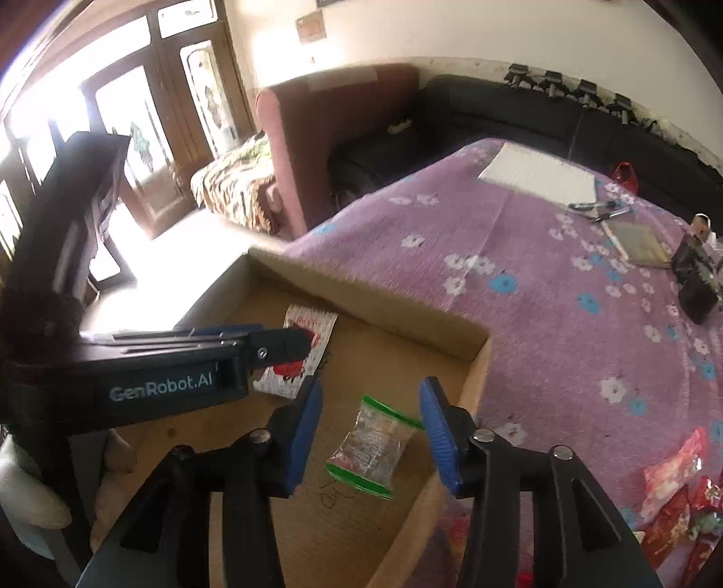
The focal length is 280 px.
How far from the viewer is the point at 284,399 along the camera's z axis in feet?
0.56

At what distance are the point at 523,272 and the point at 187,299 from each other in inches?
68.11

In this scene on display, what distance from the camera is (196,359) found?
2.60 inches

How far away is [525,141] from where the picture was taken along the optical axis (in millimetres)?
968

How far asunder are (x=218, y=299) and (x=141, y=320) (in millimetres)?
1813

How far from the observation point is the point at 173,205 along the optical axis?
2161 millimetres

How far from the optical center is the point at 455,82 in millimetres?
1035

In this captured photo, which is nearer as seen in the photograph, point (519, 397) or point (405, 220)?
point (519, 397)

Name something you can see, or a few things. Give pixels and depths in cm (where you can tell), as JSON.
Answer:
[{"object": "box floor", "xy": [316, 520], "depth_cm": 12.3}, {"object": "armchair", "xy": [335, 127], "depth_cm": 107.4}, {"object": "red-and-white packet", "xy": [303, 362]}]

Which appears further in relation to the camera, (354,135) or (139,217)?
(139,217)

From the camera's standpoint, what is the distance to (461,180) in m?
0.35

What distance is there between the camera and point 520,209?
11.61 inches

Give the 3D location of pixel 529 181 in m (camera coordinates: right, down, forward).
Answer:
(0.245, -0.197, 0.339)

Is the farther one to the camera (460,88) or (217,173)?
(217,173)

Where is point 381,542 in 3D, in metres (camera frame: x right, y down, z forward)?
(0.007, 0.127, 0.114)

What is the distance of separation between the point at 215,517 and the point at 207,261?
1.86 m

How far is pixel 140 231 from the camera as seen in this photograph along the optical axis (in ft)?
6.55

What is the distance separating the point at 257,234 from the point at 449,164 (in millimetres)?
1618
